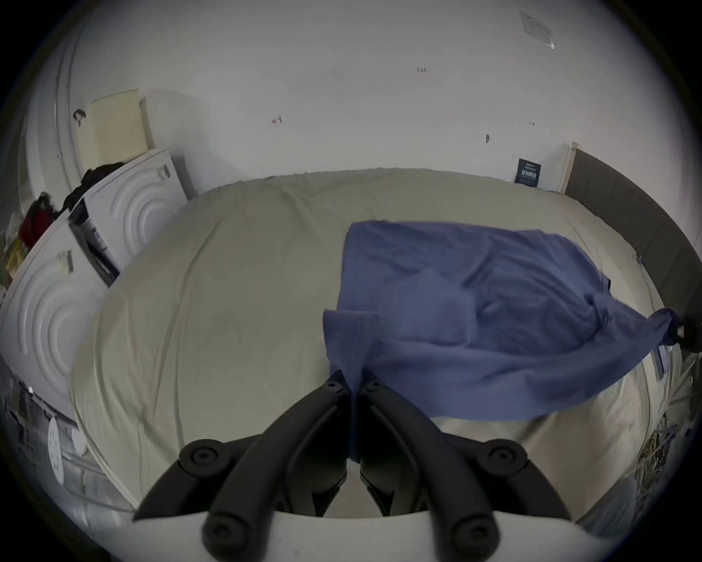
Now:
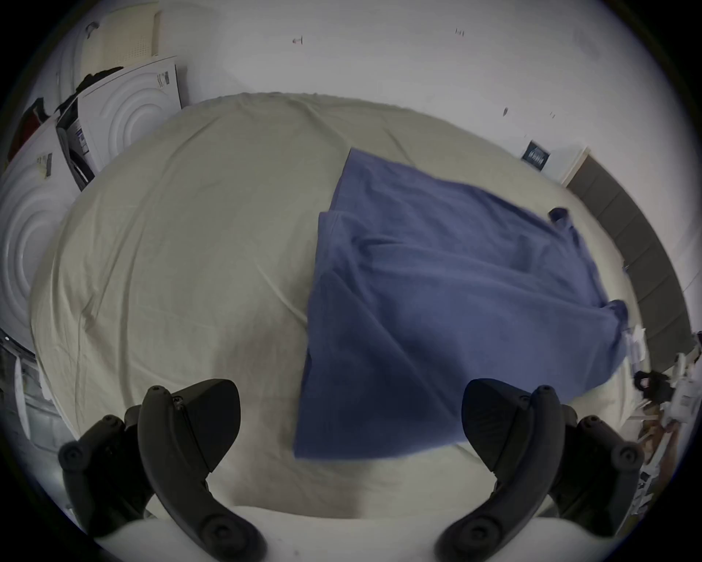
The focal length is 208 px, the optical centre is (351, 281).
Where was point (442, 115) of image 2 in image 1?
[429, 163]
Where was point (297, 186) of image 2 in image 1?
[296, 317]
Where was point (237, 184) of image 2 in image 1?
[248, 316]
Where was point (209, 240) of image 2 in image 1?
[236, 374]
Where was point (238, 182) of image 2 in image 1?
[249, 313]
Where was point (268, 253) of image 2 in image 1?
[282, 387]
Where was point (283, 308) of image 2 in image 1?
hidden
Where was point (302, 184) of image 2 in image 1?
[300, 314]
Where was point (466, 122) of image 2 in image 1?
[452, 163]
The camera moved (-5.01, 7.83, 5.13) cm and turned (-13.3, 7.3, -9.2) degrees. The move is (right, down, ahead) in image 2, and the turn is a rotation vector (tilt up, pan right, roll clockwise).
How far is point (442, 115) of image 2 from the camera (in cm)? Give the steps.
Same point in image 1: (429, 163)
Lens distortion: too large to triangulate
Estimated depth: about 68.4 cm
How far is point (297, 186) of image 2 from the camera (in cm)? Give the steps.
Same point in image 1: (296, 317)
Lens distortion: too large to triangulate
Estimated depth: about 21.5 cm
